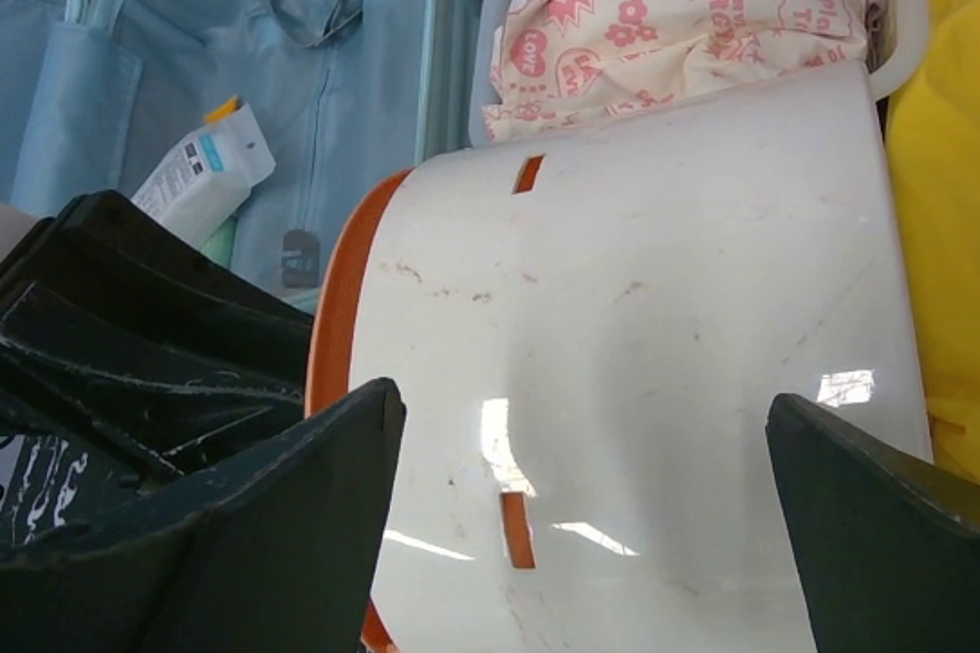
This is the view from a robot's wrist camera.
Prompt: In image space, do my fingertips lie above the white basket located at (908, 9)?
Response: No.

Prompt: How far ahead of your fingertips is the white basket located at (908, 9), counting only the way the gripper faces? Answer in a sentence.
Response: To be level with the white basket located at (908, 9), the gripper must still advance 25.4 cm.

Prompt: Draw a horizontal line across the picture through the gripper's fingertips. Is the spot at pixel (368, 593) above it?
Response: No.

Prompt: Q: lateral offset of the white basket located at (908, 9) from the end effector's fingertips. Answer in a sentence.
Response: In the left-right direction, the white basket located at (908, 9) is displaced from the claw by 16.2 cm to the right.

